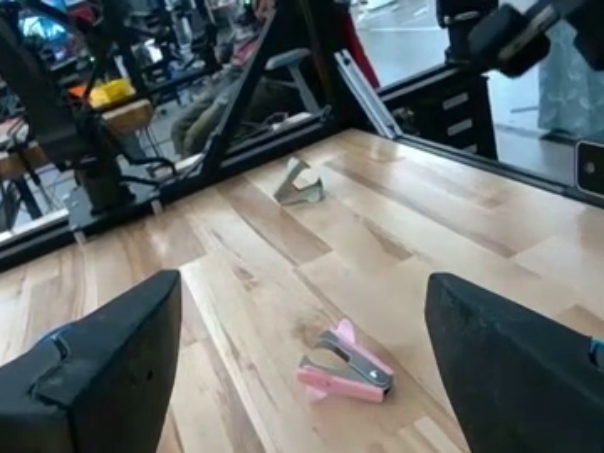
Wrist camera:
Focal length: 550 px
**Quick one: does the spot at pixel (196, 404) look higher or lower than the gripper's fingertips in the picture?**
In the picture, the spot at pixel (196, 404) appears lower than the gripper's fingertips.

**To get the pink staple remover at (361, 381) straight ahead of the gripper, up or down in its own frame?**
Move the gripper down.

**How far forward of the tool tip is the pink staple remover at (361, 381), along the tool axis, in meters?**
0.172 meters along the approach axis.

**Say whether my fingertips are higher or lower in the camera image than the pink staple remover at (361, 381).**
In the camera image, the fingertips appear higher than the pink staple remover at (361, 381).

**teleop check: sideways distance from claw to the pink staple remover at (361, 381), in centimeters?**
4.8 centimeters to the right or so.

